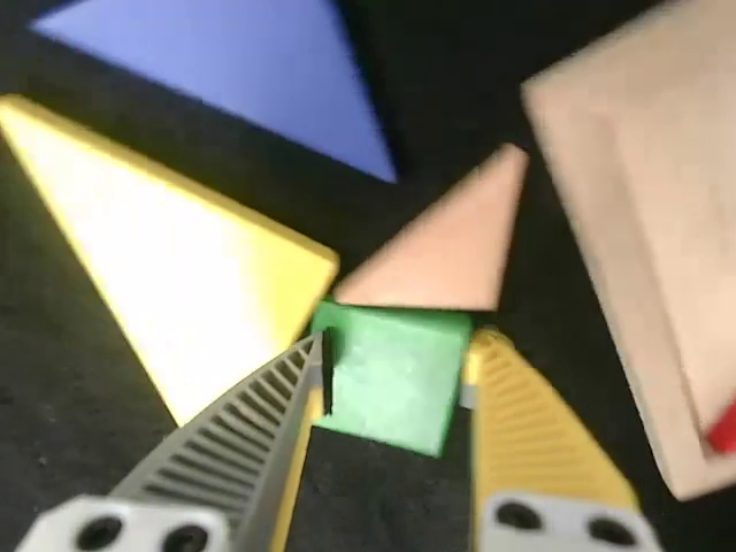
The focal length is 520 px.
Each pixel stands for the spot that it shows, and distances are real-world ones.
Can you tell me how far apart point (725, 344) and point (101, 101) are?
0.15 meters

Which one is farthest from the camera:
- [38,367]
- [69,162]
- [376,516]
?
[376,516]

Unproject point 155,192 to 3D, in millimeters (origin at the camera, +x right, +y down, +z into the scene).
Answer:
(-39, -15, 101)

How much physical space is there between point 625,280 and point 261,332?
7.9 centimetres

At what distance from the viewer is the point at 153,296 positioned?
0.365ft

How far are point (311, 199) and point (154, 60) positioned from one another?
0.04 metres

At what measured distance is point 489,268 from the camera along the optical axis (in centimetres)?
11.0

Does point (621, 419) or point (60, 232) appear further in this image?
point (621, 419)

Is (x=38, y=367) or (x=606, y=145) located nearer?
(x=606, y=145)

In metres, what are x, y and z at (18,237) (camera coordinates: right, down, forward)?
(-0.072, -0.007, 0.112)

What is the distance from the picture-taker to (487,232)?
10.7 cm

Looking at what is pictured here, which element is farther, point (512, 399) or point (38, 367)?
point (38, 367)

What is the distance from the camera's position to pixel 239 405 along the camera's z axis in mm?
97

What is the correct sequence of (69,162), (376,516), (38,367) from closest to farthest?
1. (69,162)
2. (38,367)
3. (376,516)

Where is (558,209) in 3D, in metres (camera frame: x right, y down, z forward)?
(0.043, -0.013, 0.111)

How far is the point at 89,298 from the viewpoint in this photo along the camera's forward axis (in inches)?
4.68

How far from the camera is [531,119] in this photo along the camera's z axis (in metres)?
0.10

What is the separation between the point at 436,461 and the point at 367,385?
3.9cm

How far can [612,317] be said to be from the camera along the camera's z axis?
0.12m

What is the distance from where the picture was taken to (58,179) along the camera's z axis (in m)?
0.10

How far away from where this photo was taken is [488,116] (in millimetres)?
103

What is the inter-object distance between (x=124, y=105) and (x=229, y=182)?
2.4 centimetres

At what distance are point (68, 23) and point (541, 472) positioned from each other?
108 millimetres
